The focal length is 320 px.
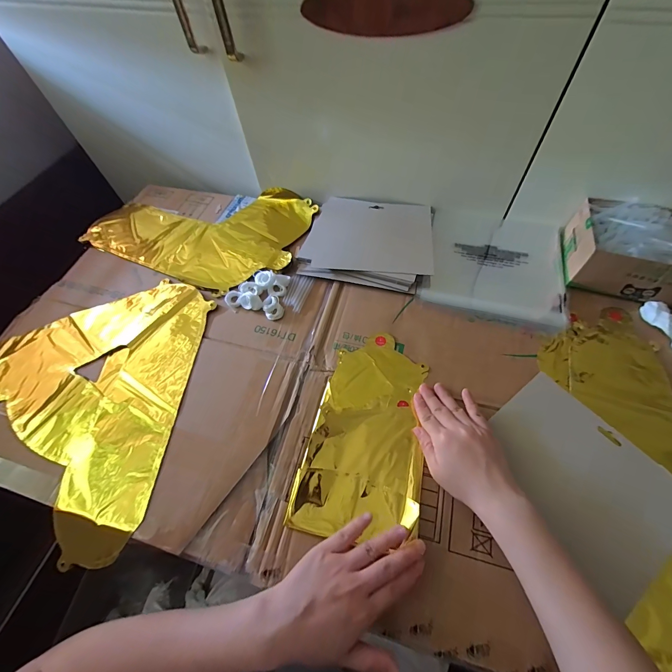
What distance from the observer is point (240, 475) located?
380 millimetres

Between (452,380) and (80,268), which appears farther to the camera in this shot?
(80,268)

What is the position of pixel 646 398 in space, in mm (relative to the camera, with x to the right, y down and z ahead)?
(383, 78, 394)

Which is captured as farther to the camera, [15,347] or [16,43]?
[16,43]

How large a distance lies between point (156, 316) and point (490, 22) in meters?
0.727

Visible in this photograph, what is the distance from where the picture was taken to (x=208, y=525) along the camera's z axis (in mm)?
357

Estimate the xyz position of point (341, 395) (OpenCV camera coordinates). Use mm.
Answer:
(7, 78, 417)

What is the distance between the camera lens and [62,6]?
28.32 inches

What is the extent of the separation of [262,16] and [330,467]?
0.595m

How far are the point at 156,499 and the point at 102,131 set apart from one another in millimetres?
930

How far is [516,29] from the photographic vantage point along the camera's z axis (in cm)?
53.7

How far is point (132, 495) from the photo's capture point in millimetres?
377

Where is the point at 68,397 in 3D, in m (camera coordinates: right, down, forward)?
(-0.368, 0.085, 0.441)

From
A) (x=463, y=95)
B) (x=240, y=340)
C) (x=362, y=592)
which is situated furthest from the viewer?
(x=463, y=95)

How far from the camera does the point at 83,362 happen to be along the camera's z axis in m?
0.470

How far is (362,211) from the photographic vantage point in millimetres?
584

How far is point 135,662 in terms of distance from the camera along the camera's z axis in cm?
26.7

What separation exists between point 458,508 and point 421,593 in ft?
0.291

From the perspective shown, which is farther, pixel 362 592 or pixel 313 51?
pixel 313 51

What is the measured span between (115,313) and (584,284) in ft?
2.335

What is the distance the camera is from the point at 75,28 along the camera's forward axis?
0.749 meters

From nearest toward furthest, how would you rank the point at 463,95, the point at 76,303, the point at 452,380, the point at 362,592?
1. the point at 362,592
2. the point at 452,380
3. the point at 76,303
4. the point at 463,95

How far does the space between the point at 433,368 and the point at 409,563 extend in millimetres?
222
